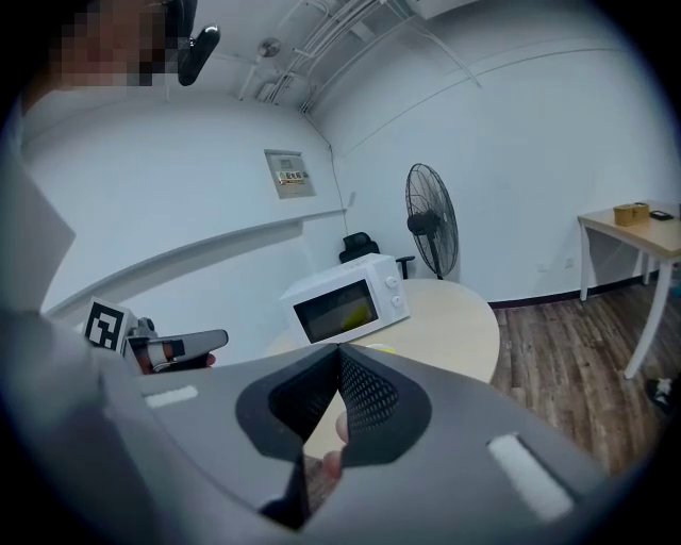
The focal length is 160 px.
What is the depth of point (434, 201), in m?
0.942
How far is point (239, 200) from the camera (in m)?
1.098
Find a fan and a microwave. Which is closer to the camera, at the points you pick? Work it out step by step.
Fan: at (431, 221), depth ≈ 98.8 cm
Microwave: at (353, 299), depth ≈ 55.7 cm
Depths: 55.7 < 98.8
Closer to the camera: microwave
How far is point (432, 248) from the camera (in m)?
1.087
